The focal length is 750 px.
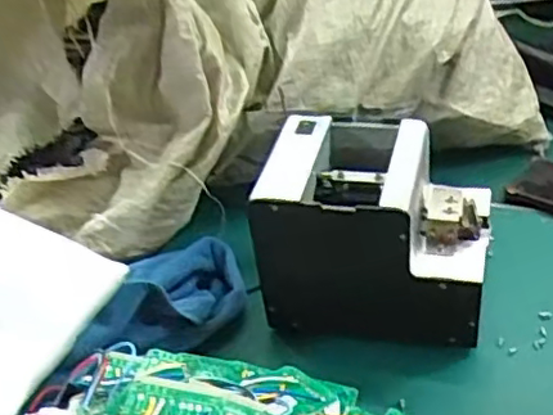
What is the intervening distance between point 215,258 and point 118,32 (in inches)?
8.57

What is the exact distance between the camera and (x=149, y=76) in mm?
736

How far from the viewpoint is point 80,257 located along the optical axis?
1.981 feet

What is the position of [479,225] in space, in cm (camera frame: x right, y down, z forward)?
(16.8, 1.5, 60.9)

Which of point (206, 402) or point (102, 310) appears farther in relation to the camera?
point (102, 310)

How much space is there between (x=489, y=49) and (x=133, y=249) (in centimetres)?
43.4

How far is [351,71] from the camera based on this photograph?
0.75 m

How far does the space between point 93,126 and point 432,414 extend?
44.5 cm

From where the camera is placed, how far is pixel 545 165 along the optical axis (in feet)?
2.62

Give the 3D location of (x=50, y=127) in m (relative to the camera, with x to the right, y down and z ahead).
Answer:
(-0.234, -0.081, 0.821)

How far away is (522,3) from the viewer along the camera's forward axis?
108.3 centimetres

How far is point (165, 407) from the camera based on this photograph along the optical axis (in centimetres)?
38.4

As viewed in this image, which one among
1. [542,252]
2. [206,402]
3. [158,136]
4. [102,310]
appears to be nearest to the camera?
[206,402]

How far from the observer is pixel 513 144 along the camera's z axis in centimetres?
83.3

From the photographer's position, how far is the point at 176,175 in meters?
0.69

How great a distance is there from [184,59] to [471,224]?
0.30 metres

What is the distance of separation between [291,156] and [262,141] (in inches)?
3.44

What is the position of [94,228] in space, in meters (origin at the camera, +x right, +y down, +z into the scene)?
(-0.162, 0.020, 0.693)

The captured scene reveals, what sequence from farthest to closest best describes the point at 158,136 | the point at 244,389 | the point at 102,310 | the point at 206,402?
1. the point at 158,136
2. the point at 102,310
3. the point at 244,389
4. the point at 206,402

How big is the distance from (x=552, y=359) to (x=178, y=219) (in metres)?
0.36

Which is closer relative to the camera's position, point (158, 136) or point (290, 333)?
point (290, 333)

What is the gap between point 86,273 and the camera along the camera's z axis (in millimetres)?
592

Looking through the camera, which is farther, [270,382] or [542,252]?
[542,252]
